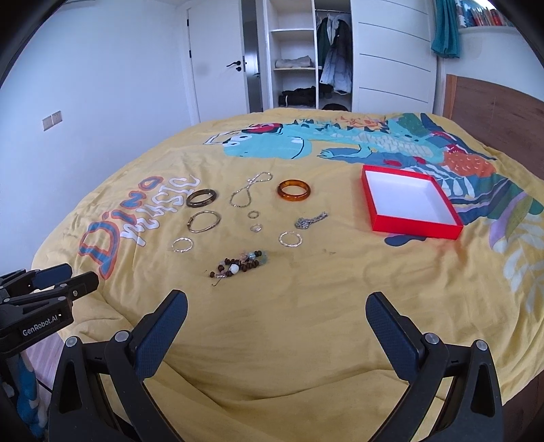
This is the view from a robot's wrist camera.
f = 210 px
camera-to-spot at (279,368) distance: 19.9 centimeters
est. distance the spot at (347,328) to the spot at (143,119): 221.9 centimeters
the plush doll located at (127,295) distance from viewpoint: not visible
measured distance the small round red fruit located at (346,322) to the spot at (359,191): not in the image
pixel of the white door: (217,61)
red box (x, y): (408,203)
